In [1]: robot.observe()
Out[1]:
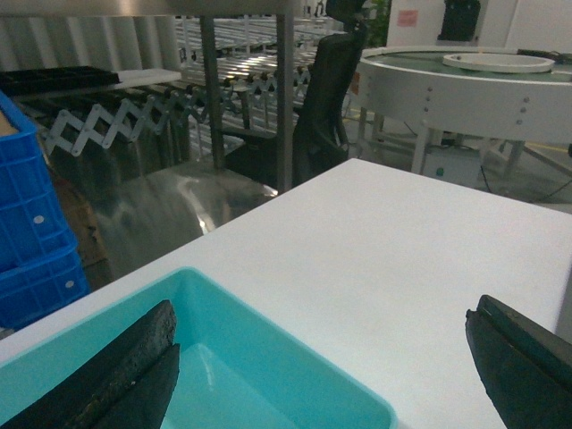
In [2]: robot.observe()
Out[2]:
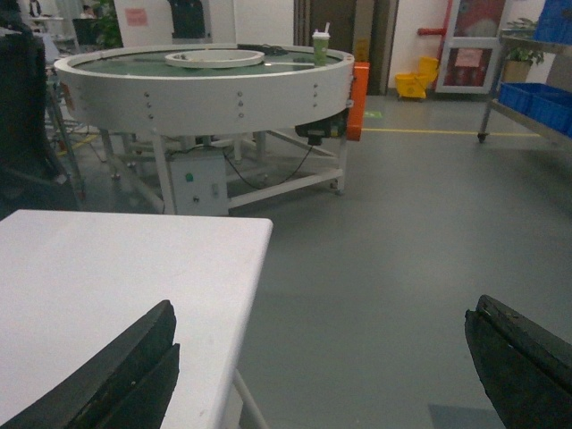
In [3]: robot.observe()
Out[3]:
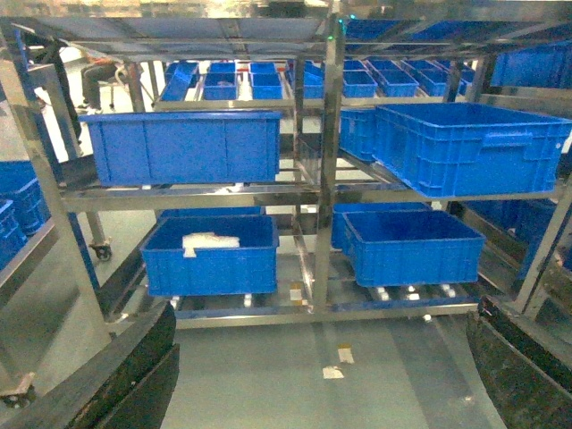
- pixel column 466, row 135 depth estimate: 751mm
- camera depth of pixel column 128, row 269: 1302mm
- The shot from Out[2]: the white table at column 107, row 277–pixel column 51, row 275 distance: 84mm
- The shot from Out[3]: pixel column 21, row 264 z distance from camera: 1107mm
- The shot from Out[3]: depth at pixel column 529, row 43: 1051mm
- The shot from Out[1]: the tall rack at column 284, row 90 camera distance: 1111mm
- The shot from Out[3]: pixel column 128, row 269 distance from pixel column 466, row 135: 1159mm
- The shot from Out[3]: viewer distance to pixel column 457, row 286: 1323mm
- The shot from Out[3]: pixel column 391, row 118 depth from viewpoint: 990mm
